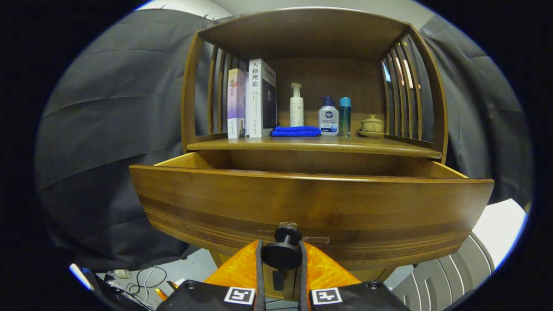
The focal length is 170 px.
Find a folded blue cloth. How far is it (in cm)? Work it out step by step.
Position in the image: (295, 131)
Opposite edges: (272, 131), (320, 131)
Apparent size = 320 - 272 = 48 px
Physical size: about 13.6 cm
Depth = focal length * physical size / apparent size = 170 * 13.6 / 48 = 48.2 cm
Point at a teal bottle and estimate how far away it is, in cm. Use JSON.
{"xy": [345, 115], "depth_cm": 47.1}
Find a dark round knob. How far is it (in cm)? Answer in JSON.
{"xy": [283, 252], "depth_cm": 12.8}
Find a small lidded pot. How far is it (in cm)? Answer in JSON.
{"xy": [372, 125], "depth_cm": 45.1}
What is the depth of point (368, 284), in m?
0.066
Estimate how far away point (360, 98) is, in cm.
52.0
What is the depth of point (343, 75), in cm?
50.5
